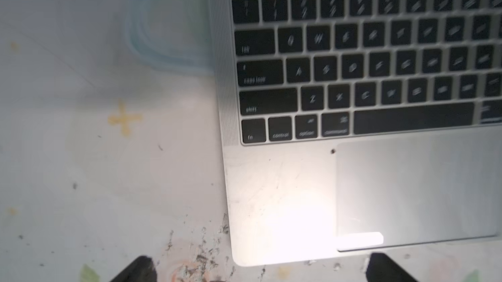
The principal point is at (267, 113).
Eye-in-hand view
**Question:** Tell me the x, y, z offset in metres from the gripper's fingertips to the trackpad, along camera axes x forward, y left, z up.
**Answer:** 0.084, -0.127, 0.006

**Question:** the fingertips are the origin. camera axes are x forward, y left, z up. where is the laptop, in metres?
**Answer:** 0.060, -0.096, 0.112

